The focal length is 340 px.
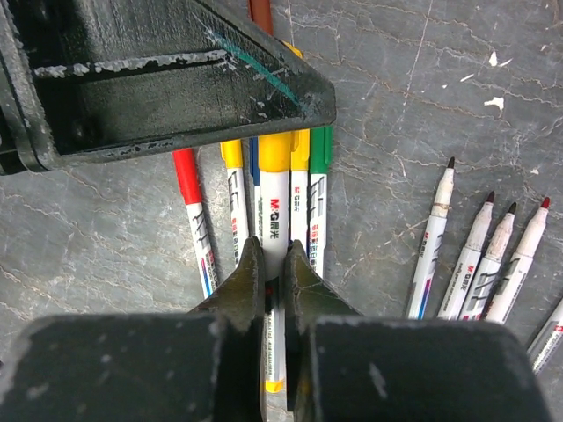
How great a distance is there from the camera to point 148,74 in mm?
94

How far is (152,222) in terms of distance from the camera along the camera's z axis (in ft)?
0.779

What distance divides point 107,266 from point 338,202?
0.555ft

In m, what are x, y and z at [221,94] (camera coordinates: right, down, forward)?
(-0.017, -0.034, 0.098)

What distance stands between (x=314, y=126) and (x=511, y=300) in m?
0.170

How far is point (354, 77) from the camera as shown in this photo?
21.1cm

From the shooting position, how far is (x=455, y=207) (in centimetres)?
20.6

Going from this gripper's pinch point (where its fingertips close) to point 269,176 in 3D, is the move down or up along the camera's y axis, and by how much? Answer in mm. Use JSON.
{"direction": "up", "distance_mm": 31}

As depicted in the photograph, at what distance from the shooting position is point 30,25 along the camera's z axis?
0.266ft

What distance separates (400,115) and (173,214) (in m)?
0.160

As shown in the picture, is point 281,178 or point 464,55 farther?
point 464,55

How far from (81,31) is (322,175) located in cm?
14.4

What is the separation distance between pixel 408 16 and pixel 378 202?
113 mm

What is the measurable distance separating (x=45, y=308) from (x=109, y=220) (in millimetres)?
88

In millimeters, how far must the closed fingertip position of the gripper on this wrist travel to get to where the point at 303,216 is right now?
65

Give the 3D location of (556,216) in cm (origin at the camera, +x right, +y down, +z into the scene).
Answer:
(16.0, 0.3, 19.8)

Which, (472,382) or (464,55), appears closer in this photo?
(472,382)

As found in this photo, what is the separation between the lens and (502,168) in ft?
0.659

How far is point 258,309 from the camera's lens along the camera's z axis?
0.079m

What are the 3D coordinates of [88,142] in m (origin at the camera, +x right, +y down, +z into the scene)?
(-0.054, -0.019, 0.095)

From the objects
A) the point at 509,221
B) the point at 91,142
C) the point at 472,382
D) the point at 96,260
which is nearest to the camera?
the point at 472,382

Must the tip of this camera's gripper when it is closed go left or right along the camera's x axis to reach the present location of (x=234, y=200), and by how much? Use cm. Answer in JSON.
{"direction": "left", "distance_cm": 2.8}

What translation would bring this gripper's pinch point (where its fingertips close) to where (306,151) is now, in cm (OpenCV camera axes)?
(1.7, -5.3, 5.7)

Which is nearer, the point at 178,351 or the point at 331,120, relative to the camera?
the point at 178,351

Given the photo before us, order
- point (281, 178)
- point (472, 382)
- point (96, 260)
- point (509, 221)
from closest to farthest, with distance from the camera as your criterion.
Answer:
1. point (472, 382)
2. point (281, 178)
3. point (509, 221)
4. point (96, 260)

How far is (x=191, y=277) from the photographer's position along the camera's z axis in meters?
0.235

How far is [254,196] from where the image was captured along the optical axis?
0.737 feet
